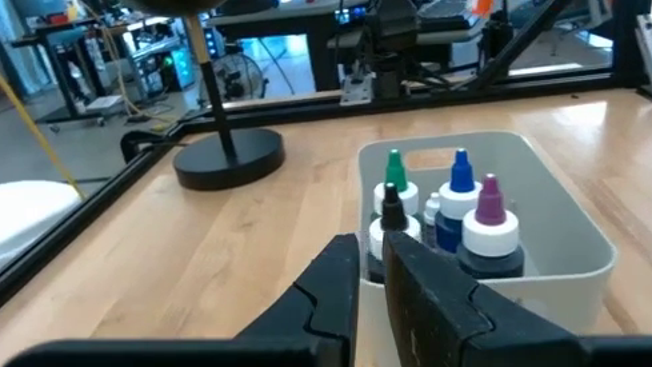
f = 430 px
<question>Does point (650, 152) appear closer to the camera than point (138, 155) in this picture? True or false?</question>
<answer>True.</answer>
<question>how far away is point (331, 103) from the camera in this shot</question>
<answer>About 0.776 meters.</answer>
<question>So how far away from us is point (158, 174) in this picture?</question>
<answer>About 0.628 meters.</answer>
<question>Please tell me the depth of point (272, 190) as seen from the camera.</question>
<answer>About 0.531 meters.</answer>
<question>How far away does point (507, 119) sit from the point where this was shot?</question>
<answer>About 0.625 meters.</answer>
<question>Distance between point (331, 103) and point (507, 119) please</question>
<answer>About 0.301 meters.</answer>
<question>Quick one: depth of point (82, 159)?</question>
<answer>About 3.224 meters.</answer>
